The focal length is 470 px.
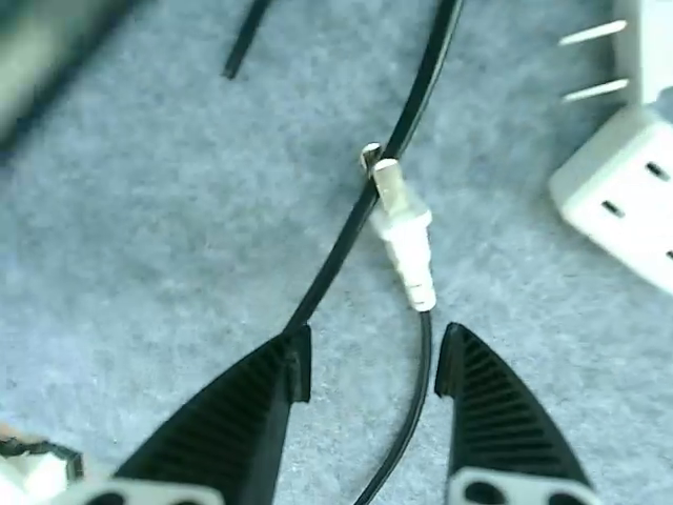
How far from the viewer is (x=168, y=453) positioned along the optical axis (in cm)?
8.2

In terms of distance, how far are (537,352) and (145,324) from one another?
0.465ft

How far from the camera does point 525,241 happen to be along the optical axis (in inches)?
5.54

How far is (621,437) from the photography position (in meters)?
0.173

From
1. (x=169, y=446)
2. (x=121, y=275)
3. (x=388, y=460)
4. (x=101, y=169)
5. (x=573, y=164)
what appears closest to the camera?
(x=169, y=446)

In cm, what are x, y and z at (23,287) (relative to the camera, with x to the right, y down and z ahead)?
(-12.3, 1.3, 18.0)

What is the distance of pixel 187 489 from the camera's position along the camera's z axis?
0.246 ft

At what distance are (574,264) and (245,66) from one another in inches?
4.32

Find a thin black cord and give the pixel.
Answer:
(408,423)

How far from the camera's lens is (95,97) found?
0.137 meters

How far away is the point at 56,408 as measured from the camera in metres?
0.213

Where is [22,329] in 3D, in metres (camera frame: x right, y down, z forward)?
(-0.131, 0.031, 0.191)

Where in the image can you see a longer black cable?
(421, 85)

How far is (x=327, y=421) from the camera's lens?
0.191 meters

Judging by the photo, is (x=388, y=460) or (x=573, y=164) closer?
(x=573, y=164)

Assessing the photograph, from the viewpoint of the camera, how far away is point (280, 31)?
0.122 metres

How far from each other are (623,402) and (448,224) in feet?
0.301

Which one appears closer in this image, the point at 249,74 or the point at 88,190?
the point at 249,74

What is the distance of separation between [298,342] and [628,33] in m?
0.104
